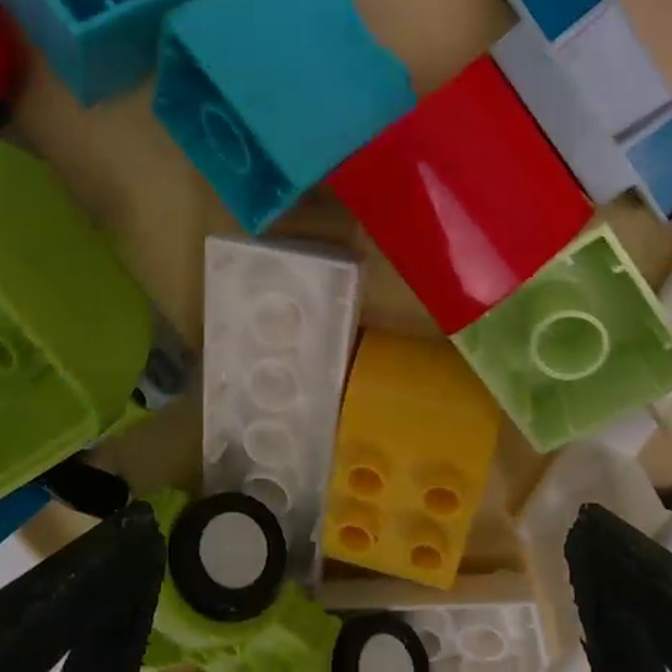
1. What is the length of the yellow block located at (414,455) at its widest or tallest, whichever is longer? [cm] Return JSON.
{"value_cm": 5.6}
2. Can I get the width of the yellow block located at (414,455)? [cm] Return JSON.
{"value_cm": 3.1}
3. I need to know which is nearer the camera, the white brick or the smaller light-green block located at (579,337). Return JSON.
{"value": "smaller light-green block"}
